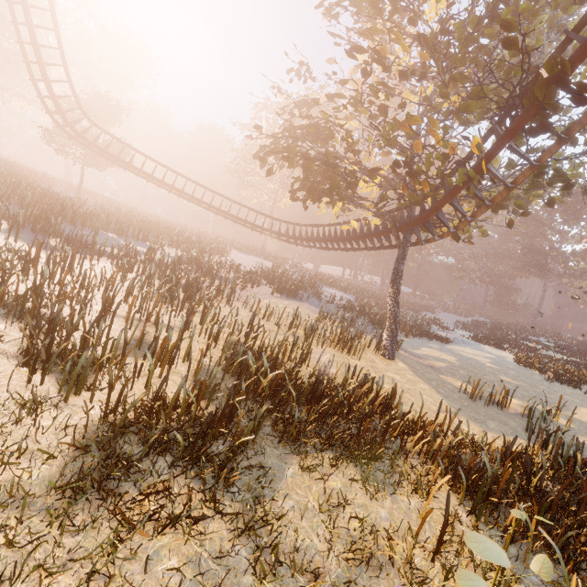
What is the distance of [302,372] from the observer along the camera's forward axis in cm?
1019

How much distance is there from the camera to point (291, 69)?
50.9 ft

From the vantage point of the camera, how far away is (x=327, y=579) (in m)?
4.23

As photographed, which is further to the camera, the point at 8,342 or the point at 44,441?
the point at 8,342

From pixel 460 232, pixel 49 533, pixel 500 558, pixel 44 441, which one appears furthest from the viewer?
pixel 460 232

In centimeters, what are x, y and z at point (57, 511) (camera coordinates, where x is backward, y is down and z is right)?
(-362, 269, -291)

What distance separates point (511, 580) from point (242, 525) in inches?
184

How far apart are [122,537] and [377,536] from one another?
154 inches

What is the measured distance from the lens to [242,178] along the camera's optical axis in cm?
4916

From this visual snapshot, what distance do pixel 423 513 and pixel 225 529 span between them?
4088 mm

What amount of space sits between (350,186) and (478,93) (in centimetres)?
525

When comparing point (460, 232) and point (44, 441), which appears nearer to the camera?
point (44, 441)

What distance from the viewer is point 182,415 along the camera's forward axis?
5.64 m

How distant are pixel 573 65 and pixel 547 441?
11459 mm

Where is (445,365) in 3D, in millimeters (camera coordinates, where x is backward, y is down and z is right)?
(-18516, 4542, 9576)

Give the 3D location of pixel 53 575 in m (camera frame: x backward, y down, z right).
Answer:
(-3.08, 2.96, -2.52)

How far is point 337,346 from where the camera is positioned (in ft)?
49.0

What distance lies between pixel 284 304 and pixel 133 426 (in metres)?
14.1

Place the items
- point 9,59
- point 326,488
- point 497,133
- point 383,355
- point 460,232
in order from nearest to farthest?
point 326,488 < point 497,133 < point 383,355 < point 460,232 < point 9,59

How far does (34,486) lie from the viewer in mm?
3779

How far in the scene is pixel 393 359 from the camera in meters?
16.0

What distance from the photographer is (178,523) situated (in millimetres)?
3977

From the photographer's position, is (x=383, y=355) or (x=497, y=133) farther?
(x=383, y=355)
